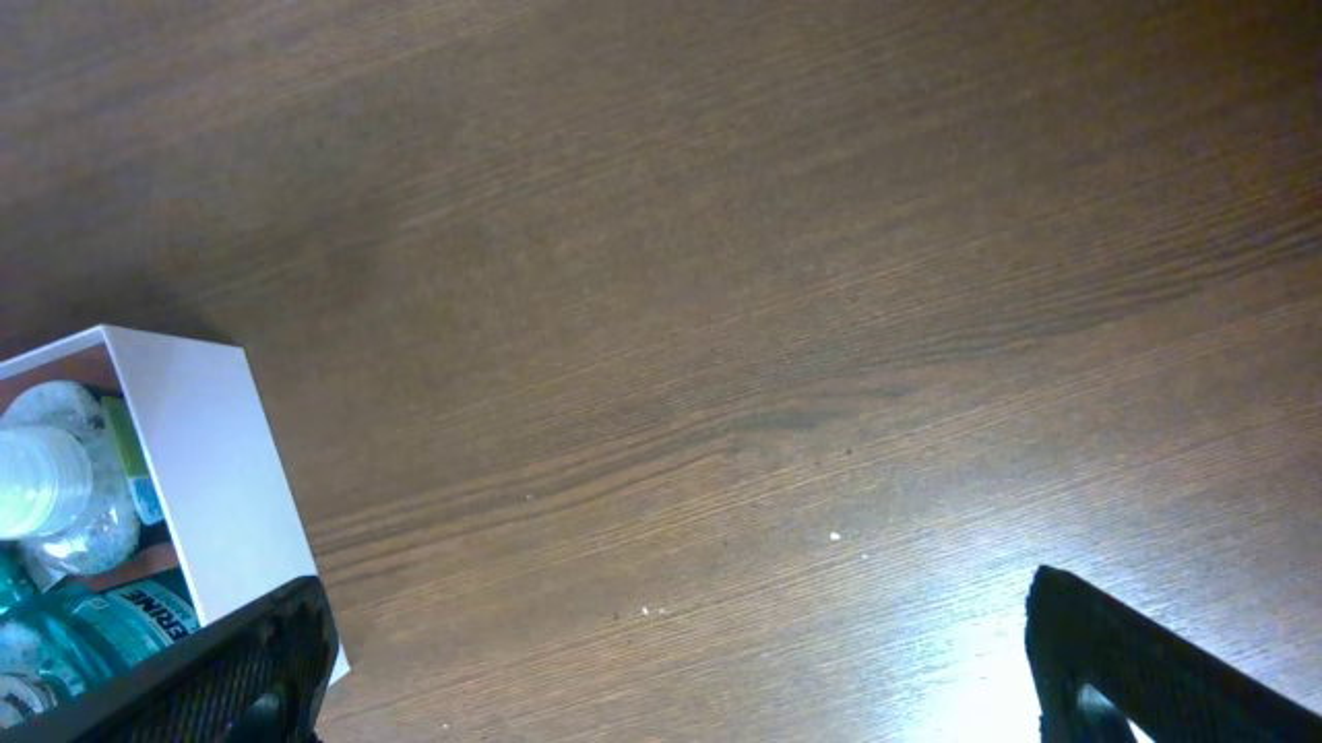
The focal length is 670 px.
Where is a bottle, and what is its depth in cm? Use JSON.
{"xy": [71, 519], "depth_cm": 25.7}
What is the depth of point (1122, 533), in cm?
34.8
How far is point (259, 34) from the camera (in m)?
0.391
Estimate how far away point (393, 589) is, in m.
0.362
